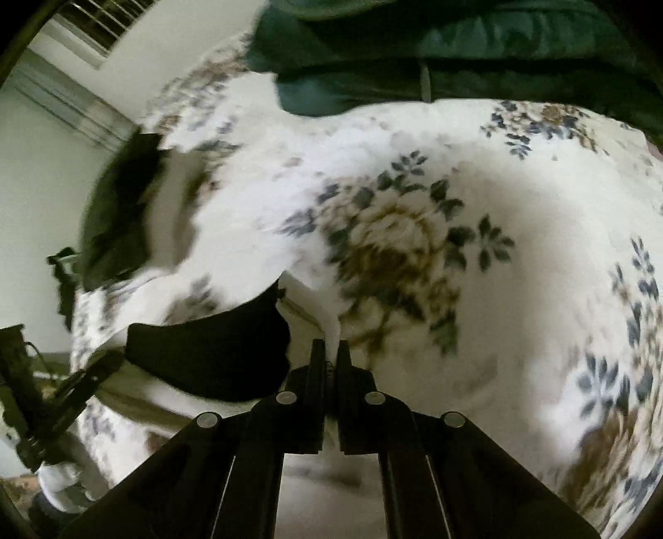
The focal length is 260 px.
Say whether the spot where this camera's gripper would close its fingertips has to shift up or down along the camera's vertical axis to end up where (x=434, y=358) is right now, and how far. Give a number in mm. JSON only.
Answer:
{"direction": "down", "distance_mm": 37}

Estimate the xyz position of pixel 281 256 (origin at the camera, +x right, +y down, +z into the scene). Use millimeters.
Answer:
(-59, -31, 306)

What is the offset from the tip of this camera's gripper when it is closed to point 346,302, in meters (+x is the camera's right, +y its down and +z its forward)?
(0.015, -0.014, 0.138)

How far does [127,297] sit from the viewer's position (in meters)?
0.404

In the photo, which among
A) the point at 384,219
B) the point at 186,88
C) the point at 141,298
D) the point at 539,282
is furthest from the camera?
the point at 186,88

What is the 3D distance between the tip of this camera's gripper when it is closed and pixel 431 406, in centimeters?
15.1

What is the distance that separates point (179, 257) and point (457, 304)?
0.400 m

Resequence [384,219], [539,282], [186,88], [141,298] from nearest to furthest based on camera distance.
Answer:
[539,282], [384,219], [141,298], [186,88]

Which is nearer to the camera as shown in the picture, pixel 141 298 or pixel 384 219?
pixel 384 219

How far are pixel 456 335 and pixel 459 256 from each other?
0.078 m

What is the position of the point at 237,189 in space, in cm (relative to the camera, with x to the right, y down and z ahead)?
(-14.4, -14.2, 35.9)

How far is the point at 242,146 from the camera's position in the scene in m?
0.383

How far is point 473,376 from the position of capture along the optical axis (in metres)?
0.205

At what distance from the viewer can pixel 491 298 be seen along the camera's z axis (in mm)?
216

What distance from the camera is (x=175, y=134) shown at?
51.8cm

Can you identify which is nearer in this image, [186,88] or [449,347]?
[449,347]

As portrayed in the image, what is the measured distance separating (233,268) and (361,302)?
17.6 cm

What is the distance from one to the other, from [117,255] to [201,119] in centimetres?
41.9

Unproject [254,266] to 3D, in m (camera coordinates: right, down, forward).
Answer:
(-0.097, -0.018, 0.314)

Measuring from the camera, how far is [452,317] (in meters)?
0.227

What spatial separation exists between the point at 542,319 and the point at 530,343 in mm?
28

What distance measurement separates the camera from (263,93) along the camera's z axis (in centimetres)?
40.9

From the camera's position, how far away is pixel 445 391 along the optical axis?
0.211 meters

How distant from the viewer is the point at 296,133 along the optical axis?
0.343m

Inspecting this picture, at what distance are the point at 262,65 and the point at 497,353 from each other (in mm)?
395

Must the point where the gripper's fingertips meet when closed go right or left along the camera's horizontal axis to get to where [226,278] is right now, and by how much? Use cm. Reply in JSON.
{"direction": "left", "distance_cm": 14.0}

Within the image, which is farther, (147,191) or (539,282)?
(147,191)
